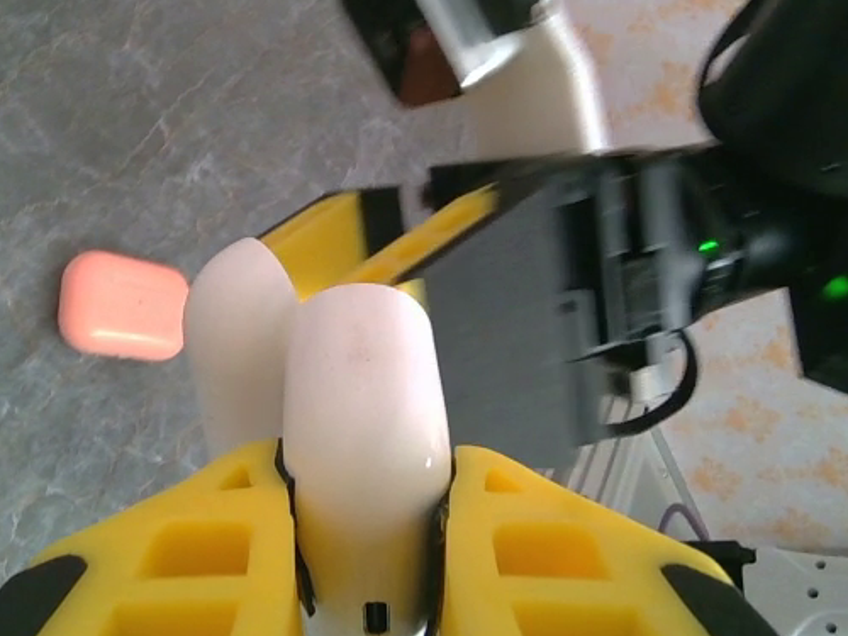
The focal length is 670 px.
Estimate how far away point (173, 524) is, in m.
0.07
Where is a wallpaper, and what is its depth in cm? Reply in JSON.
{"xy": [786, 465], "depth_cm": 69.8}
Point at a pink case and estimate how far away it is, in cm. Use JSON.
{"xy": [122, 304], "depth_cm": 28.9}
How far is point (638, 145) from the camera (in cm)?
64.5
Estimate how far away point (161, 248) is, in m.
0.34
